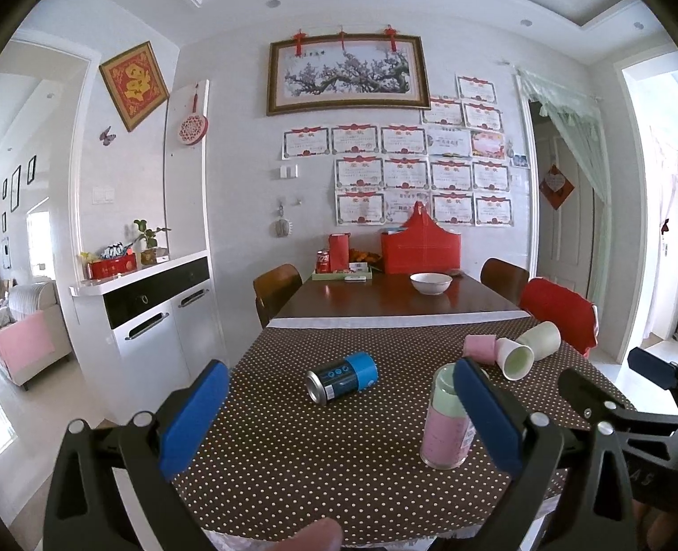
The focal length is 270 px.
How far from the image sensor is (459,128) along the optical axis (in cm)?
138.8

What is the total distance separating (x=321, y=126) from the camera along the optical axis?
1459mm

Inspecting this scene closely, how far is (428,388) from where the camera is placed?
18.30 inches

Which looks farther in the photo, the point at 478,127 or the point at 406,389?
the point at 478,127

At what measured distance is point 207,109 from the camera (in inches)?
57.37

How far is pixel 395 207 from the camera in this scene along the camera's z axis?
1.53 metres

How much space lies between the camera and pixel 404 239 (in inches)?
53.74

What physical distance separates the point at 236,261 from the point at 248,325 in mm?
444

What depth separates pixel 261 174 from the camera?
1.55m

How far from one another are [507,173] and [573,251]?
1.17m

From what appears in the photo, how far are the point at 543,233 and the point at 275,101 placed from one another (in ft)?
8.49

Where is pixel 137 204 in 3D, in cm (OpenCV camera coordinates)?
(-125.2, -45.0, 132.1)

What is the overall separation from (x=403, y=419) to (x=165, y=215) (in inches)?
75.52

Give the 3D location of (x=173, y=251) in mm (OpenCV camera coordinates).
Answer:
(-1156, -175, 1663)

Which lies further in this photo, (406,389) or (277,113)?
(277,113)

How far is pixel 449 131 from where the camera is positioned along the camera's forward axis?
1400 millimetres

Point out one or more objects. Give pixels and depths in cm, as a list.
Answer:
- white sideboard [151, 306]: 107.9 cm
- blue can [342, 377]: 43.2 cm

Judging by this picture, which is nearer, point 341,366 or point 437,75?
point 341,366
